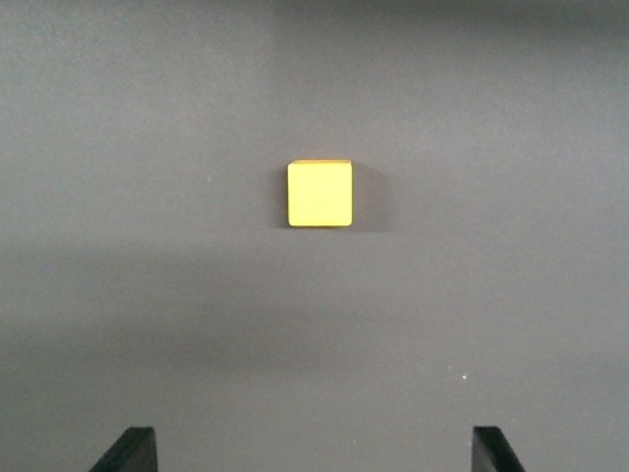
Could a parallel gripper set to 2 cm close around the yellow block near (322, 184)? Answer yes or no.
No
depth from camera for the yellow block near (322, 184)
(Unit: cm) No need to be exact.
42 cm
